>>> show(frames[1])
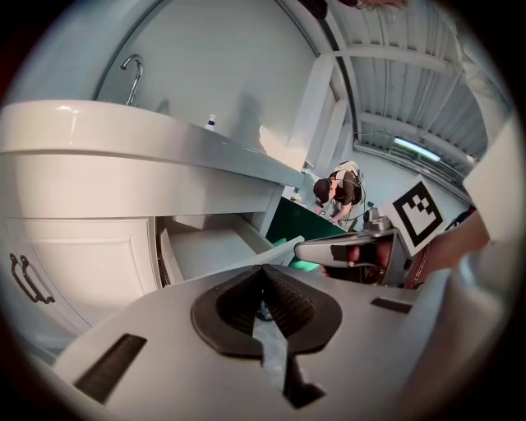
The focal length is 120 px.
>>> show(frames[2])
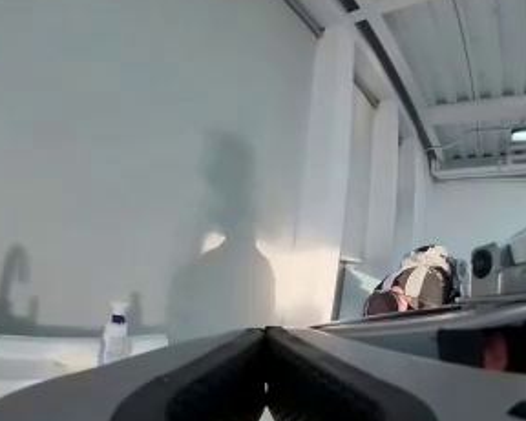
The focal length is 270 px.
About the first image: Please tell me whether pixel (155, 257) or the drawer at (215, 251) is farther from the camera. The drawer at (215, 251)
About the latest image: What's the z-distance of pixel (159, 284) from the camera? 808 mm
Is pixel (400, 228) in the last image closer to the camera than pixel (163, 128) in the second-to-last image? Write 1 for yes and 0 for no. 0
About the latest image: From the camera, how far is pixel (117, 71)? 677 mm
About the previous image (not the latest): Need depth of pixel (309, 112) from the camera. 1033 mm
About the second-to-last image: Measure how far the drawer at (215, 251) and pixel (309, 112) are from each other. 1457 mm
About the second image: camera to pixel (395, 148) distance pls 1982 mm
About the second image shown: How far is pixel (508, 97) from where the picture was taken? 1930 mm
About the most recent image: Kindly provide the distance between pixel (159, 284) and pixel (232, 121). 644 mm
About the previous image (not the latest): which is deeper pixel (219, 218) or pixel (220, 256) Pixel (219, 218)
